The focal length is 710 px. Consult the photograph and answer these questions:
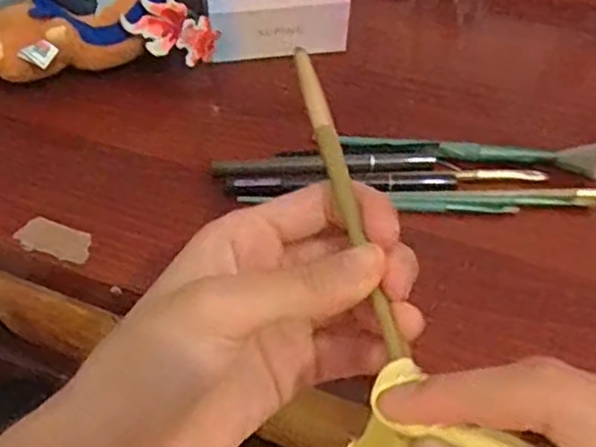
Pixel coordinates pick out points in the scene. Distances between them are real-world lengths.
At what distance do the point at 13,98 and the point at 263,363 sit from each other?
305 mm

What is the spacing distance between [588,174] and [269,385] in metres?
0.244

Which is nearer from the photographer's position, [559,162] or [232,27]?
[559,162]

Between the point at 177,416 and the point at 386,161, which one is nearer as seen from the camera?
the point at 177,416

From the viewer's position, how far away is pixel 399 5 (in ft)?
1.869

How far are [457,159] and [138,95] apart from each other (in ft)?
0.694

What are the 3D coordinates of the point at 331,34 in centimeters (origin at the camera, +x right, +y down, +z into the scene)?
(2.1, -12.9, 48.5)

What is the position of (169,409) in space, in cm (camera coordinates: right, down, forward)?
(-4.2, 5.9, 22.7)

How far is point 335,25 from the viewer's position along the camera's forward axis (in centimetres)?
48.1

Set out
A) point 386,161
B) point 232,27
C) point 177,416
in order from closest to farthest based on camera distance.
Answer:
point 177,416, point 386,161, point 232,27

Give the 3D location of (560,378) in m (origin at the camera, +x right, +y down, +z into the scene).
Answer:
(0.060, 0.036, 0.183)

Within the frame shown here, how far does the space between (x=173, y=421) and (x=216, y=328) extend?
0.037m

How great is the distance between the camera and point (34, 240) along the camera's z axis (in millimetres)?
369

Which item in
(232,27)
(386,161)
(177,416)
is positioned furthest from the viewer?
(232,27)

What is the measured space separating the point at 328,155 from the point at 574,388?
10.9 centimetres

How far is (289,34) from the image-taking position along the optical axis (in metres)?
0.481

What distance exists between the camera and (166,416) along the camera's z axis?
22.8cm

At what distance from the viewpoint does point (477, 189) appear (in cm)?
40.6

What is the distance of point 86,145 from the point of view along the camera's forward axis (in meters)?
0.469

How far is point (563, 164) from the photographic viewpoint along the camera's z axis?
1.370 ft

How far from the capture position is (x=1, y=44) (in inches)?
16.28

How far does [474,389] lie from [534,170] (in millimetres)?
252
